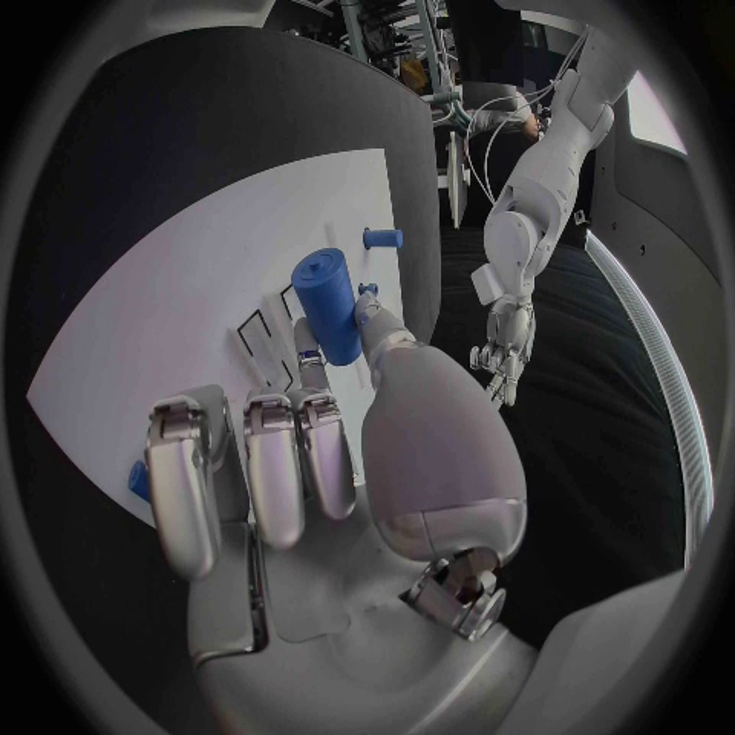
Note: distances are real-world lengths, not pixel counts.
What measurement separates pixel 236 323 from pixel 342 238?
0.418 ft

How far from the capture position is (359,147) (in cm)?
19.5

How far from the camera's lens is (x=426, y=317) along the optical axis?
57.6 cm

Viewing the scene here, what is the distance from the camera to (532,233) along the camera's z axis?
0.698 ft

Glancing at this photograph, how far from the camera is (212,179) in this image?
0.086 m

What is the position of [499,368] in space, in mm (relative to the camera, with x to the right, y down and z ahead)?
(250, 1, 326)

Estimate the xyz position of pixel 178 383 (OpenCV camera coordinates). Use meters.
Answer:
(-0.107, 0.008, 0.091)

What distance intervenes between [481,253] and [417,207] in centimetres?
196.1

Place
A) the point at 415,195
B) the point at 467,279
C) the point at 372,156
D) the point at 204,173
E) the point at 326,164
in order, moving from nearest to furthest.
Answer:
the point at 204,173, the point at 326,164, the point at 372,156, the point at 415,195, the point at 467,279

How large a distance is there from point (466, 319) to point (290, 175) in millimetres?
1364

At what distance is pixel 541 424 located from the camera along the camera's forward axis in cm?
77.1

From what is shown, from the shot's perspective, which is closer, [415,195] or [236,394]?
[236,394]

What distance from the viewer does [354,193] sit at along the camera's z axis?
200 mm

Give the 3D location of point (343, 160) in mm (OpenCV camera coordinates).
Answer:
(-20, -178, 177)

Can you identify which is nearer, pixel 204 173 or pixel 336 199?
pixel 204 173

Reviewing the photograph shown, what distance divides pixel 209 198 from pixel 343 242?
13.3 cm

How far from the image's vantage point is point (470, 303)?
1.353 meters

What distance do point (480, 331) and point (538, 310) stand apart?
26.92 inches

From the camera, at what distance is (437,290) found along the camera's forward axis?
668 millimetres

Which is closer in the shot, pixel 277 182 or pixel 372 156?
pixel 277 182

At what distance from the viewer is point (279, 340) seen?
148mm

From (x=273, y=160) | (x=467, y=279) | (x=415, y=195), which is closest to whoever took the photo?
(x=273, y=160)

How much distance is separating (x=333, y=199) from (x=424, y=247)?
0.376m
